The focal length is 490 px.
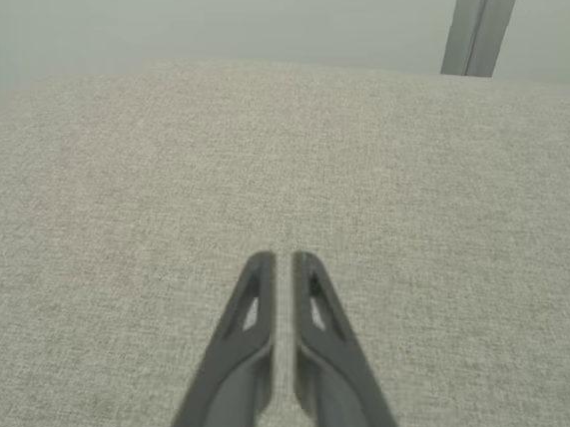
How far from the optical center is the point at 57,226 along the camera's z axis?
0.236 m

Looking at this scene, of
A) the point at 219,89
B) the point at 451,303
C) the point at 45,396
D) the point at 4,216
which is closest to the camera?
the point at 45,396

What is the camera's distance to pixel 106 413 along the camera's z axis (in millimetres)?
162

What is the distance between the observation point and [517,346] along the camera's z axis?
184mm

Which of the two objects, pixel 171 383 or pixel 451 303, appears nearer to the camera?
pixel 171 383

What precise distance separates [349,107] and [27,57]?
0.668 m

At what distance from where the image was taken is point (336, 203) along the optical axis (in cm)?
24.9

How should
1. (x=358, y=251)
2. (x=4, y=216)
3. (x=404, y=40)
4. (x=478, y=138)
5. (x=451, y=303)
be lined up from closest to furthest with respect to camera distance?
(x=451, y=303) < (x=358, y=251) < (x=4, y=216) < (x=478, y=138) < (x=404, y=40)

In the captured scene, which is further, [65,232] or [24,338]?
[65,232]

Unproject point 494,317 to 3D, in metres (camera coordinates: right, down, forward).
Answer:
(0.084, 0.042, 0.194)

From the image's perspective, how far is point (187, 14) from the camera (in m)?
0.708

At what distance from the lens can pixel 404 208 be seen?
24.5 cm

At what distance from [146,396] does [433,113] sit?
0.257 meters

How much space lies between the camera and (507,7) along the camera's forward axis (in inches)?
25.51

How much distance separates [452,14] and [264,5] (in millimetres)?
255

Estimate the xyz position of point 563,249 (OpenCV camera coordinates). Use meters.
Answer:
(0.128, 0.016, 0.223)

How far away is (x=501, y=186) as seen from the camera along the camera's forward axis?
261mm

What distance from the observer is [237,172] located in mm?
271

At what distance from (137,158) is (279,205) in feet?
0.314

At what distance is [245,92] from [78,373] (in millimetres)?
245

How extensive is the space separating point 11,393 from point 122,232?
0.288ft

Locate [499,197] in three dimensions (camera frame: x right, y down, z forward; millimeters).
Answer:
(111, -9, 254)

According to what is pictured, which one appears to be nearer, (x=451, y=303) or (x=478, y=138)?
(x=451, y=303)
